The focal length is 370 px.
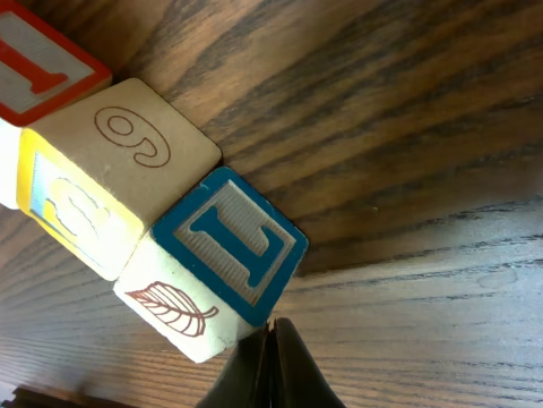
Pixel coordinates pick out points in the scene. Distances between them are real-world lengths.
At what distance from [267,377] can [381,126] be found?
5.6cm

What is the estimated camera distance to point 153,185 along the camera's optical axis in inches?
3.02

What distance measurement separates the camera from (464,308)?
0.290ft

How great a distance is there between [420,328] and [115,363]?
0.182 meters

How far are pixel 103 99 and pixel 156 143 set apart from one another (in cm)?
1.5

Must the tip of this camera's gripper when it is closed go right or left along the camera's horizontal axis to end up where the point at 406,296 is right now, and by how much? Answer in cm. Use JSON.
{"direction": "right", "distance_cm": 3.5}

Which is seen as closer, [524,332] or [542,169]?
[542,169]

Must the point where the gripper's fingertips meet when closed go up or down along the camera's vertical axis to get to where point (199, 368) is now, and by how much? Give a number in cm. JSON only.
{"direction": "down", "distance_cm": 4.2}

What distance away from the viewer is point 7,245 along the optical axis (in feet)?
0.589

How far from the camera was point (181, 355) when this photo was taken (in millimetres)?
169

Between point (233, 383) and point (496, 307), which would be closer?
point (233, 383)

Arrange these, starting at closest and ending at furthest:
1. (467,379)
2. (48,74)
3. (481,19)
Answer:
(481,19) → (48,74) → (467,379)

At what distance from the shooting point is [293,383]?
61 millimetres

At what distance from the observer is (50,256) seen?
0.167 metres

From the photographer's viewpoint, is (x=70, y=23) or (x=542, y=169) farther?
(x=70, y=23)

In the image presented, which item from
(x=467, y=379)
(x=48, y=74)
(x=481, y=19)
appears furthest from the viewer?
(x=467, y=379)

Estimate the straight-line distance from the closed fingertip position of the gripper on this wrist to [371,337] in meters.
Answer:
0.033

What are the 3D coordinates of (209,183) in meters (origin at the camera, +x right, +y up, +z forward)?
(-0.015, 0.005, 0.086)

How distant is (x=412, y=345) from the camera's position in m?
0.103

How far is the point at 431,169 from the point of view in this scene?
0.239 feet

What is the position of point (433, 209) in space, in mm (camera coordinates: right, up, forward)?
(34, -1, 77)

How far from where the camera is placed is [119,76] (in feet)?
0.300

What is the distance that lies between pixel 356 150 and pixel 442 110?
0.018 meters

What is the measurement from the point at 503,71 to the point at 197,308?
0.238 ft

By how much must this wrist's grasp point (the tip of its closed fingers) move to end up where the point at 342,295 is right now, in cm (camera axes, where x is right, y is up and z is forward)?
(2.1, 0.9, 0.8)

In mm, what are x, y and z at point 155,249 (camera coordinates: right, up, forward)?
(-24, -9, 74)

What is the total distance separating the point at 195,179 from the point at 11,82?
0.041 m
